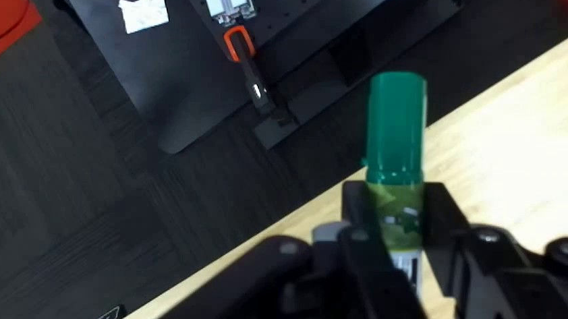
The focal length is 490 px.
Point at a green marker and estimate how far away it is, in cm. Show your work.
Location: (396, 168)
Edges: (366, 182), (423, 184)
Size in pixels = √((423 - 366)² + (184 - 182)²) = 57 px
True size ≈ 1.8 cm
Depth = focal length · true size / size in pixels = 490 · 1.8 / 57 = 15.5 cm
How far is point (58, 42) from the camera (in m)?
1.475
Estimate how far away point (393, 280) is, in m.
0.100
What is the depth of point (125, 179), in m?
1.405
